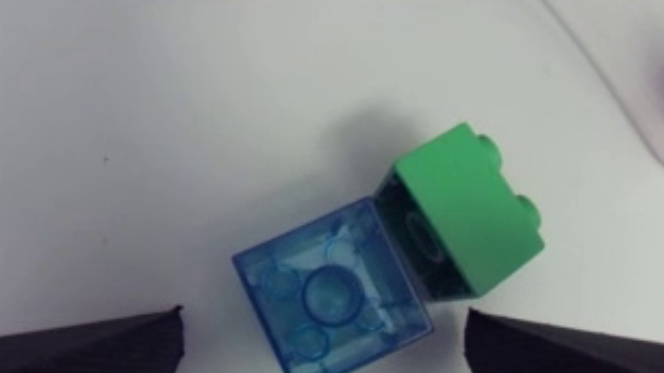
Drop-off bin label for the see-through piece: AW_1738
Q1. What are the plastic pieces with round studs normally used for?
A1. building things in play

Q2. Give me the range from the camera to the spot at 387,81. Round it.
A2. 14 cm

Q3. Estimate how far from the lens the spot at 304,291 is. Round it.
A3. 10 cm

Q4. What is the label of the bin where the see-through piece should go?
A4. AW_1738

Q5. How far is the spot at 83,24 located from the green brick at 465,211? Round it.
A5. 12 cm

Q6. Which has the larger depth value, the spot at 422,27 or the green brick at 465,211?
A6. the spot at 422,27

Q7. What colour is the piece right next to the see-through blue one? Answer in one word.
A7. green

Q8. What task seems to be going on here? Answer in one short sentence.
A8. A gripper seems to be about to pick up a toy brick.

